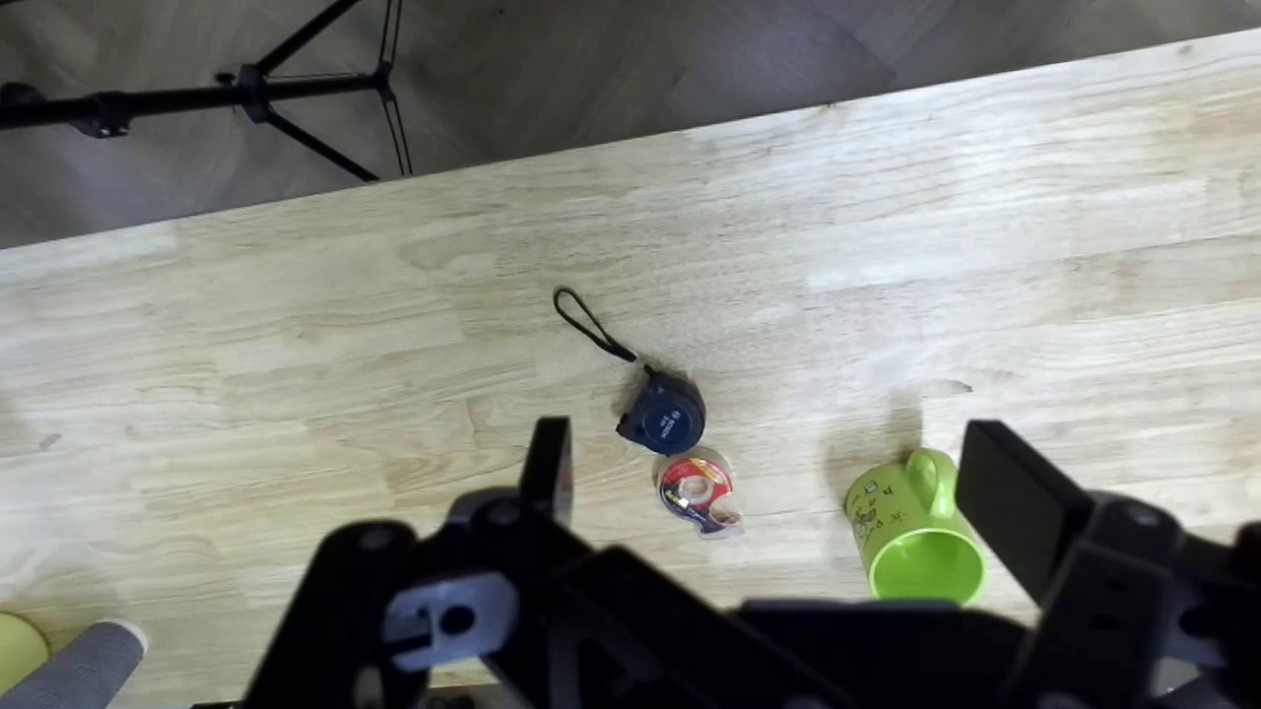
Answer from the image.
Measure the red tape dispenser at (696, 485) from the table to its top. Roughly 19 millimeters.
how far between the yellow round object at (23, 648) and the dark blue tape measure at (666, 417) Roughly 728 millimeters.
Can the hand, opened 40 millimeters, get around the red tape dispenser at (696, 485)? No.
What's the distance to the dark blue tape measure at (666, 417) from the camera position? Roughly 579 millimeters.
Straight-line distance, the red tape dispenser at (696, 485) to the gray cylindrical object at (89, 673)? Roughly 615 millimeters.
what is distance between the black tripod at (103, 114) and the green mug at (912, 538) Roughly 784 millimeters.
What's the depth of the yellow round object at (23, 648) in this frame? Roughly 751 millimeters.
